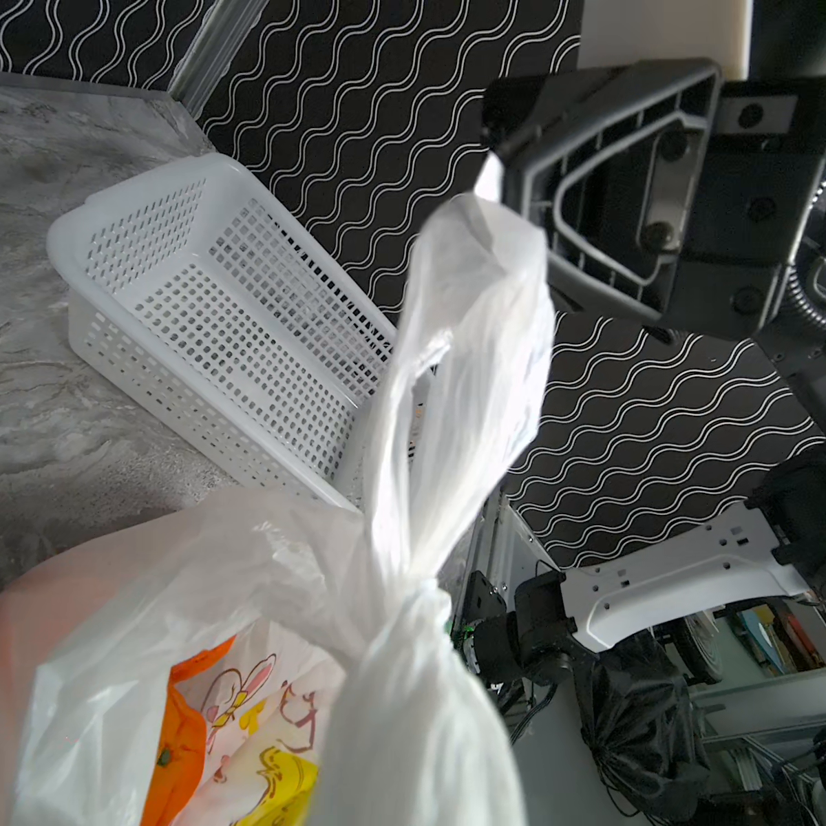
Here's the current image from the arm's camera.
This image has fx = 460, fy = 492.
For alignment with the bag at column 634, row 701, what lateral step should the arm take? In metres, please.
It comes to 0.039 m right.
